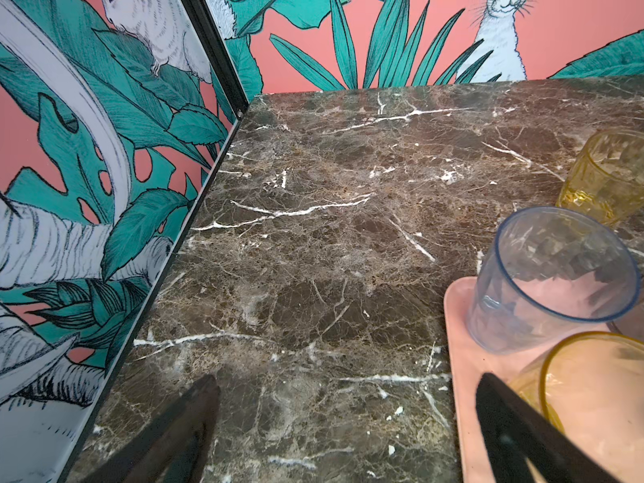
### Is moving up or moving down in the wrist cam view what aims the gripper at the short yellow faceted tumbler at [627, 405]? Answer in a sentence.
To point straight at the short yellow faceted tumbler at [627, 405], the robot's hand shifts in its camera picture down.

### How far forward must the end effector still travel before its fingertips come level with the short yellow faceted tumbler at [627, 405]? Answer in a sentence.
Looking down the gripper's axis, the fingertips are behind the short yellow faceted tumbler at [627, 405] by 4.3cm.

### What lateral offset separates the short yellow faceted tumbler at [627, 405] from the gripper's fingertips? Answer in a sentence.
In the left-right direction, the short yellow faceted tumbler at [627, 405] is displaced from the claw by 17.9cm right.

